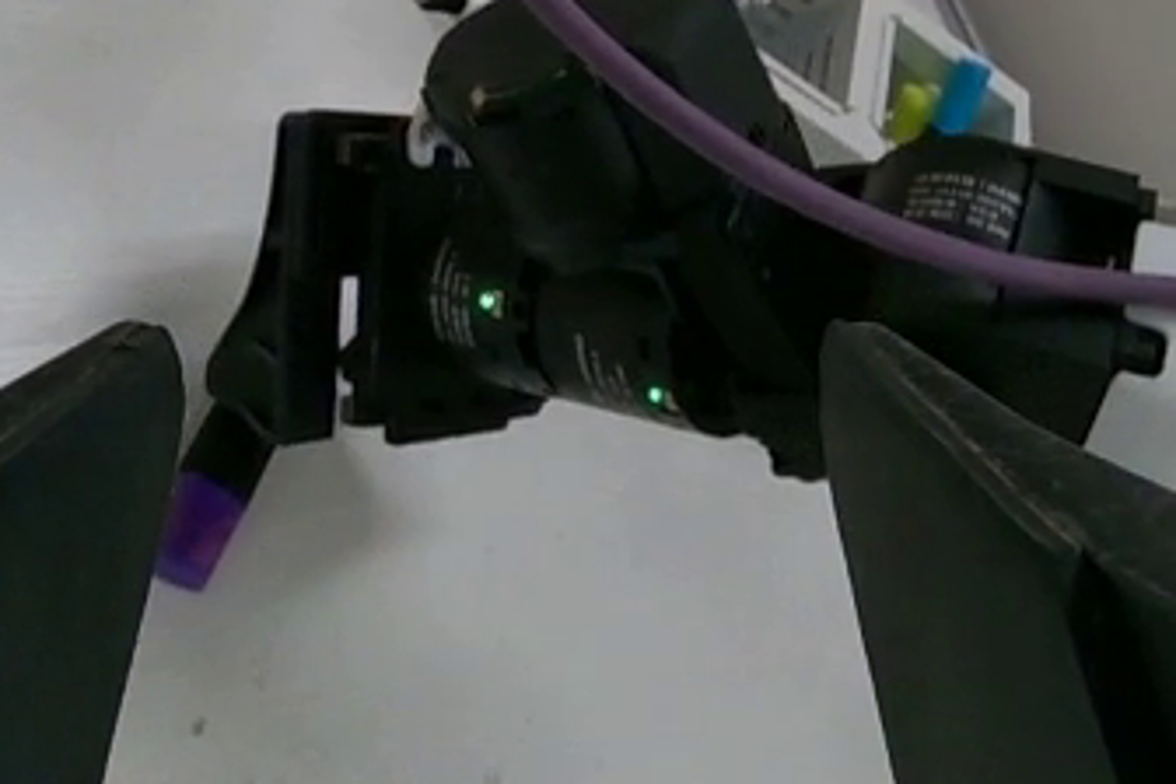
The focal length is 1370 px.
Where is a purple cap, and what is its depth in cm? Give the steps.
Location: (201, 519)
Edge pixels: (169, 578), (216, 484)
Size in pixels = sqrt((216 - 169)^2 + (578 - 484)^2) = 105 px
Actual size: about 3.3 cm
Depth = focal length * actual size / size in pixels = 1370 * 3.3 / 105 = 43.1 cm
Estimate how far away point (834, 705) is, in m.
0.57
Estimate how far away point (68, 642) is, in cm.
11.7
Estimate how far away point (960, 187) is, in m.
0.30
